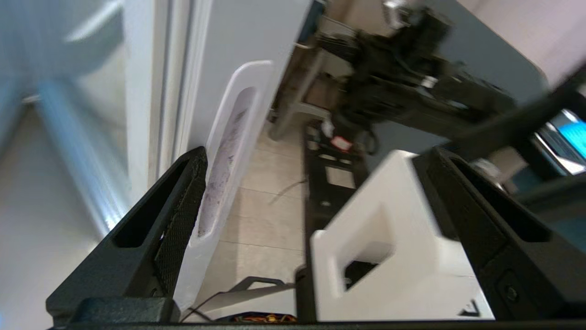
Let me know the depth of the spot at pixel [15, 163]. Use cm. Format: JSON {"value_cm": 37.3}
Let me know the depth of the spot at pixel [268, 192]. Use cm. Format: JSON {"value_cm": 198.0}
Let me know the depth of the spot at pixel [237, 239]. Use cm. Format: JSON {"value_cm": 164.6}
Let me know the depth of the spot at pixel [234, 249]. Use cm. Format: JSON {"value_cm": 159.5}
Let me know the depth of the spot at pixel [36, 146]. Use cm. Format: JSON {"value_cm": 39.8}
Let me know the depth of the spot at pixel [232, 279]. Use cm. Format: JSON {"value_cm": 147.1}
